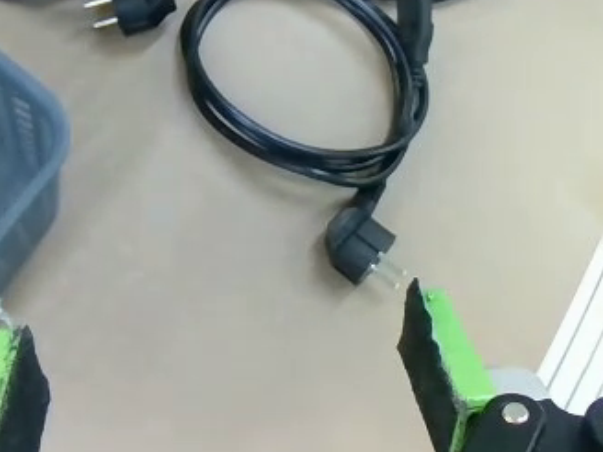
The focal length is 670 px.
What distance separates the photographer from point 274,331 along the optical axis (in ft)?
1.255

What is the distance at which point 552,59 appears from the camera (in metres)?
0.475

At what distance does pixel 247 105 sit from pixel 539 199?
21.3 cm

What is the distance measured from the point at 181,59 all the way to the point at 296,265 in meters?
0.143

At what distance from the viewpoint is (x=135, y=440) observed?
351mm

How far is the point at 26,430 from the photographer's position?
0.119 meters

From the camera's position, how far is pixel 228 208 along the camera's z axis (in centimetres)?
38.7

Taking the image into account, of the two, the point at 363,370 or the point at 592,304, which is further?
the point at 592,304

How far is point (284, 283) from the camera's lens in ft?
1.276

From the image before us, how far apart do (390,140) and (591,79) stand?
196 mm

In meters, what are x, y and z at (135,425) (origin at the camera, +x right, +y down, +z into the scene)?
(-0.090, 0.112, 0.352)

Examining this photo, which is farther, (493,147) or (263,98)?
(493,147)

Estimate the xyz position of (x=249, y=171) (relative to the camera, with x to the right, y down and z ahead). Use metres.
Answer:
(-0.031, -0.032, 0.394)

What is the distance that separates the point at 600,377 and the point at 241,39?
18.44 inches

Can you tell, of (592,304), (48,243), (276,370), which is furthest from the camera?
(592,304)

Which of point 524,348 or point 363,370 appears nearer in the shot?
point 363,370

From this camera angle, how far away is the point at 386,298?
405 mm

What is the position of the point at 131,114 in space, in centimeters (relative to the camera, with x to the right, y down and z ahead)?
(-10.0, -6.5, 38.0)

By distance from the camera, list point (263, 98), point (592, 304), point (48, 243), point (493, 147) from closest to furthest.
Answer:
point (48, 243) < point (263, 98) < point (493, 147) < point (592, 304)

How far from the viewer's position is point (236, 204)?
1.275 feet

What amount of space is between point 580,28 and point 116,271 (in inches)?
15.56

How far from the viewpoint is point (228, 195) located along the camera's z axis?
15.28 inches

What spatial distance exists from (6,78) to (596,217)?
40.3 centimetres
